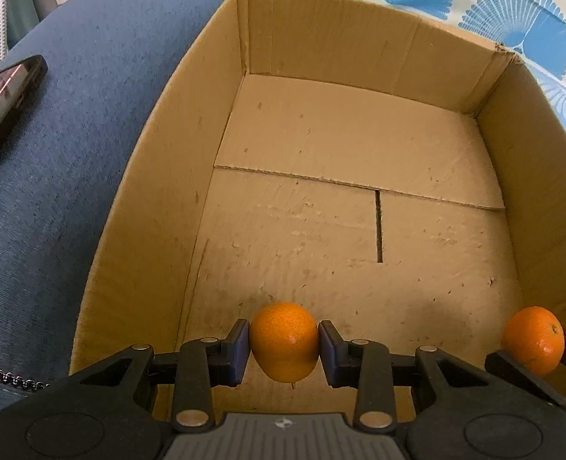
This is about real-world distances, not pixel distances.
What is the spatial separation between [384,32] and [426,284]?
223mm

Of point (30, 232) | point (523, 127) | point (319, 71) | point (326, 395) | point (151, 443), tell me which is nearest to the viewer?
point (151, 443)

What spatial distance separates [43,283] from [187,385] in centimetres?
10.5

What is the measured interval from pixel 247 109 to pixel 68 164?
17.6 cm

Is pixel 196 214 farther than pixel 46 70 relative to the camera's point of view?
Yes

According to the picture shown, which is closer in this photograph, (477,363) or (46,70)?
(46,70)

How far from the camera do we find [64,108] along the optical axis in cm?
13.5

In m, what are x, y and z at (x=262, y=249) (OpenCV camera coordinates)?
(-0.014, 0.014, 0.216)

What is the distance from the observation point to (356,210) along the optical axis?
23.4 cm

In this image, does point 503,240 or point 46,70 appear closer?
point 46,70

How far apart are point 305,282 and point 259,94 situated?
187 millimetres

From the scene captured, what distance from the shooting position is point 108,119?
0.512 ft

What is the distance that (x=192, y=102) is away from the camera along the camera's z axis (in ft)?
0.59

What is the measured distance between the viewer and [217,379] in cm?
9.3

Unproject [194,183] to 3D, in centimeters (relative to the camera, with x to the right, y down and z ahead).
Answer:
(-5.9, -3.2, 20.2)

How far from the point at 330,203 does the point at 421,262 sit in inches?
3.25

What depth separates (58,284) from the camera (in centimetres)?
12.6

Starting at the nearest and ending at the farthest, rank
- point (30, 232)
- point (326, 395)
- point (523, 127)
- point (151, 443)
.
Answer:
1. point (151, 443)
2. point (30, 232)
3. point (326, 395)
4. point (523, 127)

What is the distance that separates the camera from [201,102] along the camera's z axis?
197mm

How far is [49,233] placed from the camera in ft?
0.41

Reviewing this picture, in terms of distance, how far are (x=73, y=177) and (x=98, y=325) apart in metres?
0.08

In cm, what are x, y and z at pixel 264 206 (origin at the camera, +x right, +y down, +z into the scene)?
(-1.4, -1.8, 23.2)

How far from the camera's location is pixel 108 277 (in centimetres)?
10.9
